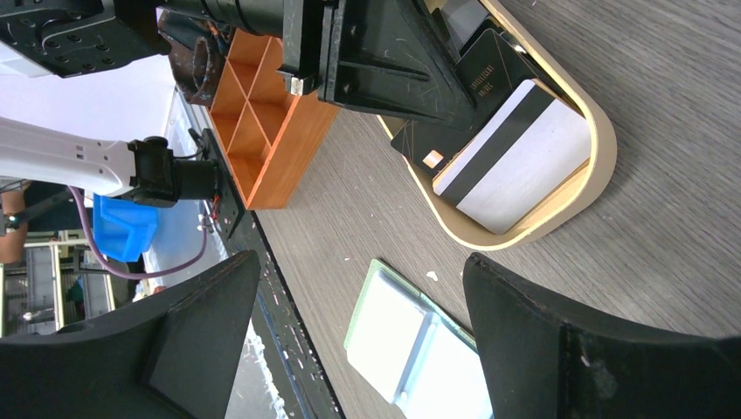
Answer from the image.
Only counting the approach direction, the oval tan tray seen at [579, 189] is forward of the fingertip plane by 0.04 m.
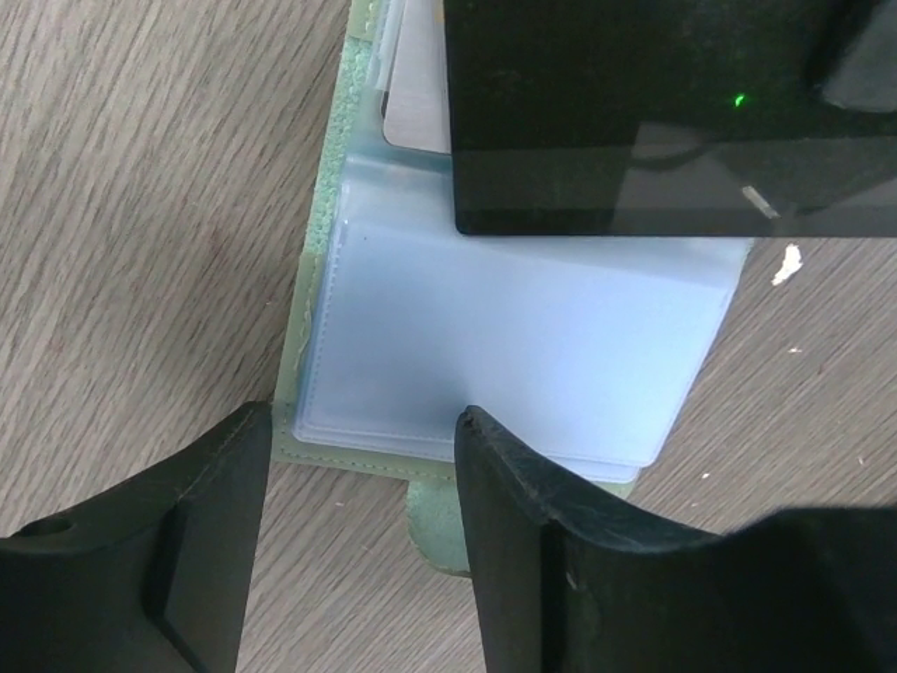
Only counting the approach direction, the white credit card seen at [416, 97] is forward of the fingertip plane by 0.03 m.
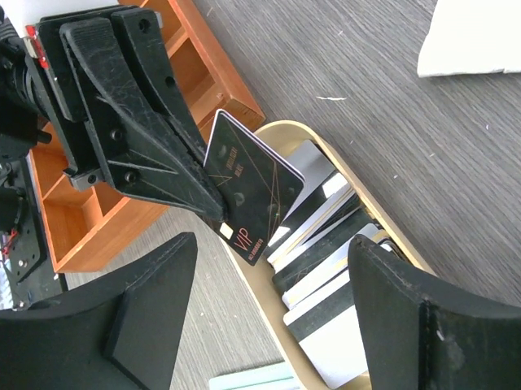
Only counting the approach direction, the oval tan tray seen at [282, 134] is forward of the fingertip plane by 0.12 m.
